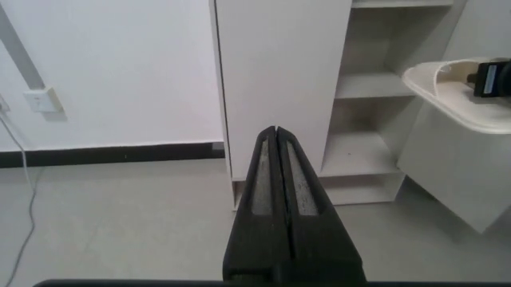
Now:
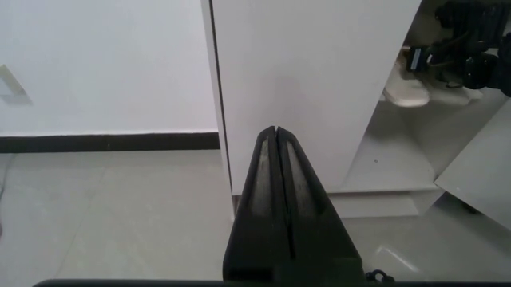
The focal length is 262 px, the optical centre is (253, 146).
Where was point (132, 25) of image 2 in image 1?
[155, 56]
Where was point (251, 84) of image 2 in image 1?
[245, 84]
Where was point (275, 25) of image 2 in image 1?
[259, 43]
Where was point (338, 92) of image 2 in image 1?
[305, 89]
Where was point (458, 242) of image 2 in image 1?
[421, 220]
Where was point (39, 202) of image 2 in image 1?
[66, 203]
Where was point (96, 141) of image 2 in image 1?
[115, 152]
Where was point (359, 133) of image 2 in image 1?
[325, 123]
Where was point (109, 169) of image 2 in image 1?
[126, 175]
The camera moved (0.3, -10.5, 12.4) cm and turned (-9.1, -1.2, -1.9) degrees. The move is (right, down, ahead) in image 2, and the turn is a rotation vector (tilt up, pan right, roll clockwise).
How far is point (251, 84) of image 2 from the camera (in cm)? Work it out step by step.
Match in image 1: (245, 84)
Lens distortion: small
Without the rotation = (245, 84) rotated by (9.1, 1.2, 1.9) degrees = (253, 38)
Shift in y = 38 − 84 = -46 px
Pixels from centre = 38 − 146 = -108 px
Depth = (focal length × move down − pixels from centre × move ahead) ÷ shift = (262 × (-10.5) − (-108) × 12.4) ÷ (-46) = (-2751 − (-1339.2)) ÷ (-46) = -1411.8 ÷ (-46) = 30.7 cm
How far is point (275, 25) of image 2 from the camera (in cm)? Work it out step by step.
Match in image 1: (259, 43)
Lens distortion: small
Without the rotation = (259, 43) rotated by (9.1, 1.2, 1.9) degrees = (270, -8)
Shift in y = -8 − 25 = -33 px
Pixels from centre = -8 − 146 = -154 px
Depth = (focal length × move down − pixels from centre × move ahead) ÷ shift = (262 × (-10.5) − (-154) × 12.4) ÷ (-33) = (-2751 − (-1909.6)) ÷ (-33) = -841.4 ÷ (-33) = 25.5 cm
